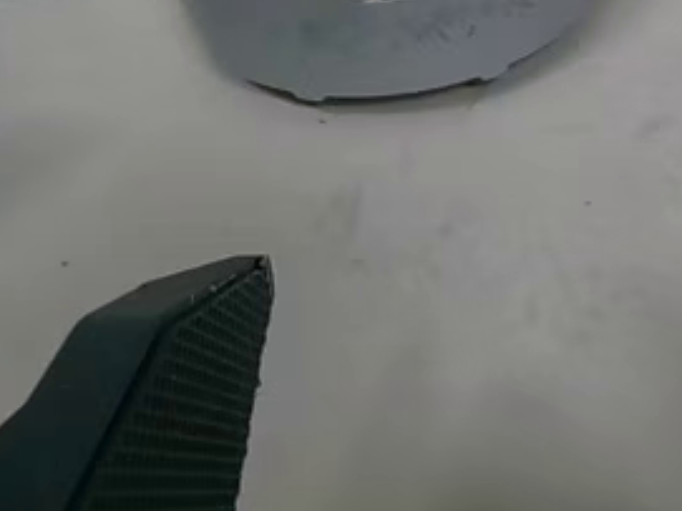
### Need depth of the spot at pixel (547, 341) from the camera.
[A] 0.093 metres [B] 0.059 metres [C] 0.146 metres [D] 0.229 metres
C

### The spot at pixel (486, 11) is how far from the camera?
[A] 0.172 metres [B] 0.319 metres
A

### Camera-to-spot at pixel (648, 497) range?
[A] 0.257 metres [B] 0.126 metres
B

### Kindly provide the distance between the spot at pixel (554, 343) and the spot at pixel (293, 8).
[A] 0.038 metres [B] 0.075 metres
B

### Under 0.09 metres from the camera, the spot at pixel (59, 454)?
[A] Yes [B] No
A

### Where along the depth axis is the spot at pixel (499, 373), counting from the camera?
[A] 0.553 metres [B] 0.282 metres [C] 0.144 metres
C

